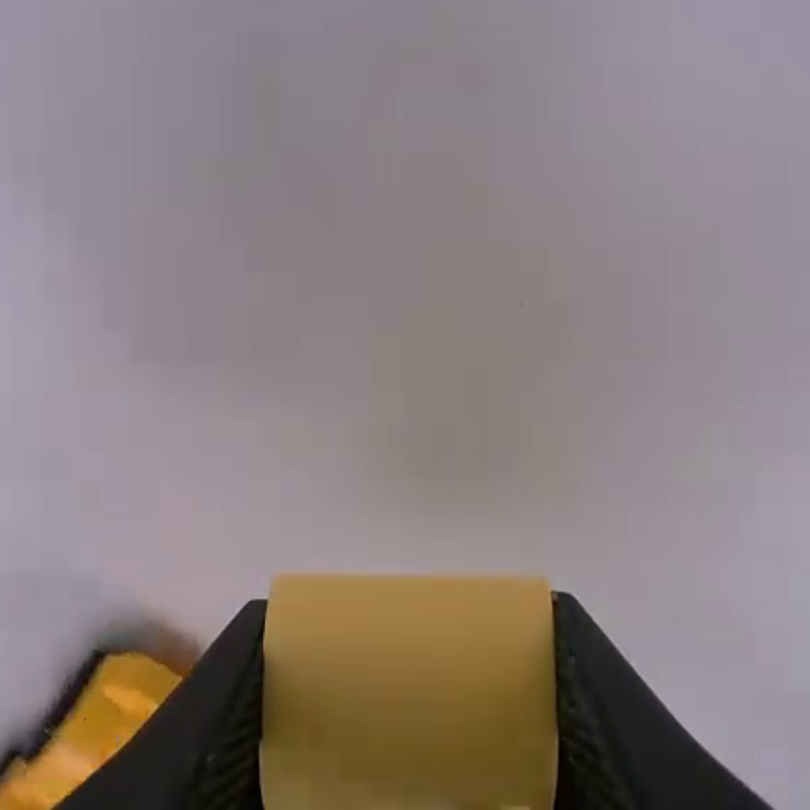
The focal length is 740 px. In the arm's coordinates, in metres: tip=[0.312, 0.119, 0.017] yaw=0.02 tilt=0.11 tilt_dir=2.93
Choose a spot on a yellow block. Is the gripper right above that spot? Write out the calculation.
Yellow block: pixel (411, 687)
Spot straight below the gripper: (407, 639)
Offset right in the image ≈ 0.002 m
Offset up in the image ≈ 0.008 m, after correcting for the viewing angle (in raw pixels, the point is below the landing spot)
Image right, in the arm's axes = (cos(yaw), sin(yaw)) = (cos(0.02), sin(0.02)) = (1.000, 0.020)
Image up, in the arm's axes = (-sin(yaw), cos(yaw)) = (-0.020, 1.000)
Move = offset right × image right + offset up × image up = 0.002 × (1.000, 0.020) + 0.008 × (-0.020, 1.000) = (0.002, 0.008) m
Target = tip + move = (0.312, 0.119) + (0.002, 0.008) = (0.314, 0.127) m
Distance to move = √(0.002² + 0.008²) = 0.008 m
Lined up (within 0.02 m)? 0.008 < 0.02, so yes
